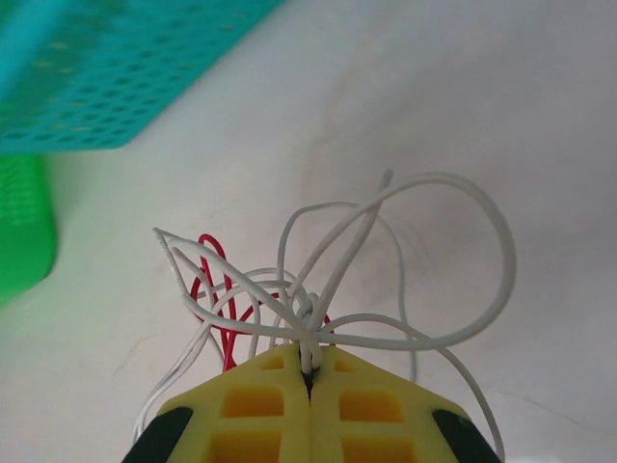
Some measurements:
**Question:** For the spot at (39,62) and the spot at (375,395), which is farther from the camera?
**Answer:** The spot at (39,62)

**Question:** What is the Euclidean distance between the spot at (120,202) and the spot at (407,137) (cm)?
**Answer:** Around 20 cm

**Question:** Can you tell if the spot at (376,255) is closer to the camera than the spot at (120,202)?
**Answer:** Yep

